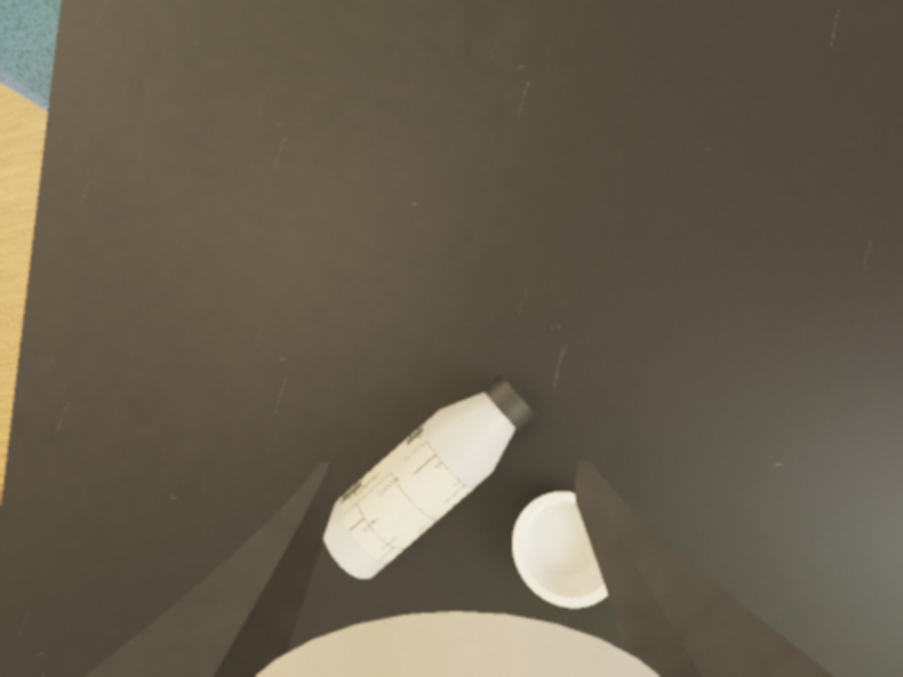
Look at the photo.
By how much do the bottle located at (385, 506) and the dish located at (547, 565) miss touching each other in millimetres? 26
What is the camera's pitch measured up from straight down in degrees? 16
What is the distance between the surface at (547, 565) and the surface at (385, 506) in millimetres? 98
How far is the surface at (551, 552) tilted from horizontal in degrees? 0
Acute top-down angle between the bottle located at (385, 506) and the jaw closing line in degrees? 40
